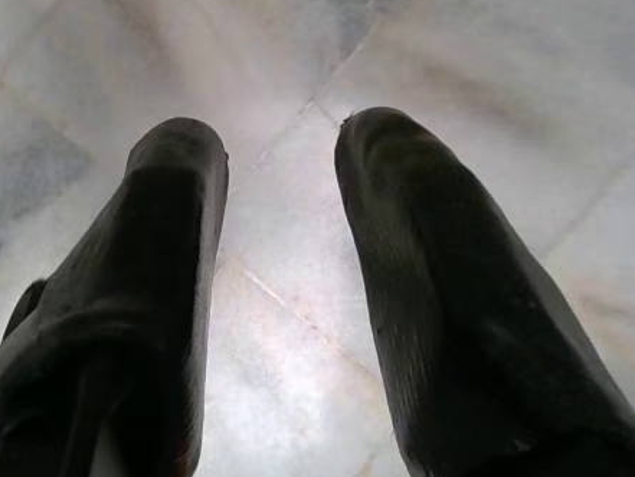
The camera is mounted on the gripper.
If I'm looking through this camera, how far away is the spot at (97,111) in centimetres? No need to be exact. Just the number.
60
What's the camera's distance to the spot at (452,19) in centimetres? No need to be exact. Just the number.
65
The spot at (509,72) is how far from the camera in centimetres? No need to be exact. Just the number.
67
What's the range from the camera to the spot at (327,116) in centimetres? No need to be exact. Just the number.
64
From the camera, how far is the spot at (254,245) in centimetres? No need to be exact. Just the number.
65
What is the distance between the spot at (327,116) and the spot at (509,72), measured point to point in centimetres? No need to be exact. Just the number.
21
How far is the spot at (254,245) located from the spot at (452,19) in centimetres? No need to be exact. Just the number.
34
